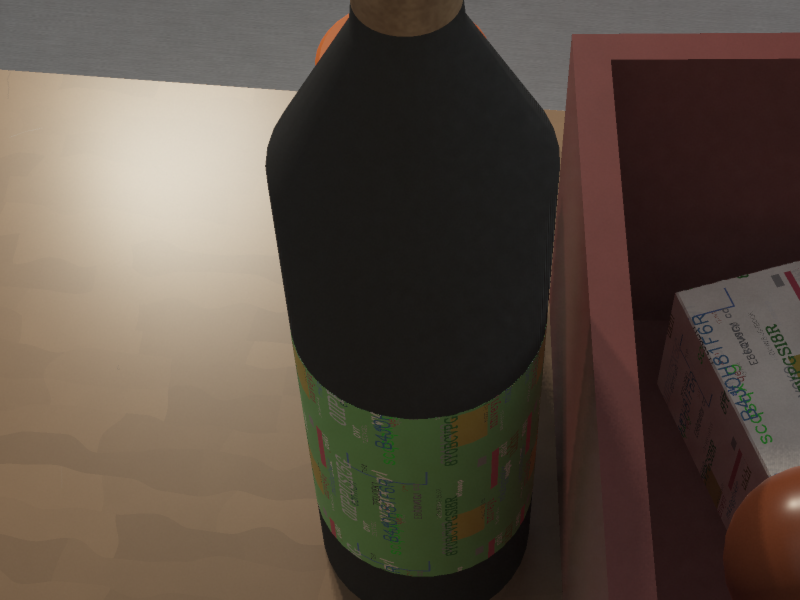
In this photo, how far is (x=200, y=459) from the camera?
648mm

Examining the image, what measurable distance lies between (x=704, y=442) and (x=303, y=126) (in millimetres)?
275

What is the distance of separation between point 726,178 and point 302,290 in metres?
0.23

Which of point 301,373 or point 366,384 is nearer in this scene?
point 366,384

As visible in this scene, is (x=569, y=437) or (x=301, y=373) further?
(x=569, y=437)

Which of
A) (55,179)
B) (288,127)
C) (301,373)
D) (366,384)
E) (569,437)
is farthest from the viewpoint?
(55,179)

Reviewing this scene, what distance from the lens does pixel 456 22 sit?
38.5 centimetres

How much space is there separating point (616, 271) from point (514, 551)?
0.501ft

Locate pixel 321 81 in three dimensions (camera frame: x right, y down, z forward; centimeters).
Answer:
(-2.2, -6.1, 40.8)

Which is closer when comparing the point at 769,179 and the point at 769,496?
the point at 769,496

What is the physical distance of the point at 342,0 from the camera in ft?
6.95

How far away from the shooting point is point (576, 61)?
548 mm

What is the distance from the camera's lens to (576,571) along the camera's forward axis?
0.53m

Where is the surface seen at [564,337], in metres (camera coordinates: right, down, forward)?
(0.066, 0.015, 0.594)

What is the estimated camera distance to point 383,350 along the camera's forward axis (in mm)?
446

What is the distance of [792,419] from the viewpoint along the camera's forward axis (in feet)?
1.86

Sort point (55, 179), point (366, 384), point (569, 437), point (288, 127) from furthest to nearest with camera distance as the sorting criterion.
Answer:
point (55, 179) → point (569, 437) → point (366, 384) → point (288, 127)

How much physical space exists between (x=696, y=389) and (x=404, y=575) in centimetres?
14.5

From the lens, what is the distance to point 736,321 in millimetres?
594

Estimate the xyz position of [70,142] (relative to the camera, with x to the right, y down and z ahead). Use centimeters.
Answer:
(-17.1, -8.2, 76.3)

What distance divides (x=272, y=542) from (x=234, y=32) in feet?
5.09

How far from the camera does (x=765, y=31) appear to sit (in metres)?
2.06

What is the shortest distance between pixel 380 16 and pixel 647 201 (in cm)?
26.3
